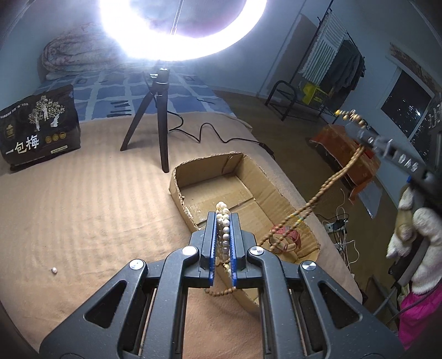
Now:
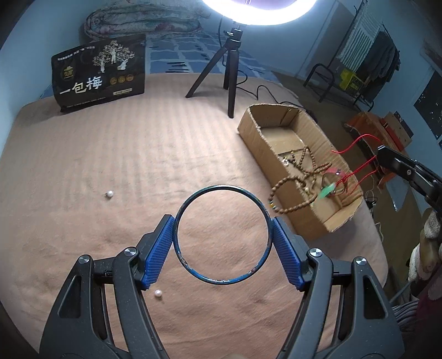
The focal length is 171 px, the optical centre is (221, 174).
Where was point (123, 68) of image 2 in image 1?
[55, 124]
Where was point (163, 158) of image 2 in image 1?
[93, 233]
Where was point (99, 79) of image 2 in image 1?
[36, 137]
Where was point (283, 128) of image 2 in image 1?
[226, 177]
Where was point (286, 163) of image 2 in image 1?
hidden
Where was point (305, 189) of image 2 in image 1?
hidden
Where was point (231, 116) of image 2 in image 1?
[166, 170]
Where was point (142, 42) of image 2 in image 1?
[70, 94]
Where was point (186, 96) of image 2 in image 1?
[120, 149]
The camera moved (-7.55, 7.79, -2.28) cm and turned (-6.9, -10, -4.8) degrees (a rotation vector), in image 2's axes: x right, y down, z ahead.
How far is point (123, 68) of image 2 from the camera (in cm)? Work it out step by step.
Match in image 1: (55, 124)
Lens distortion: too large to triangulate
Depth ~ 27.6 cm
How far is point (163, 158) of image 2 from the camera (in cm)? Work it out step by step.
Match in image 1: (93, 233)
Lens distortion: too large to triangulate
Depth ~ 26.6 cm
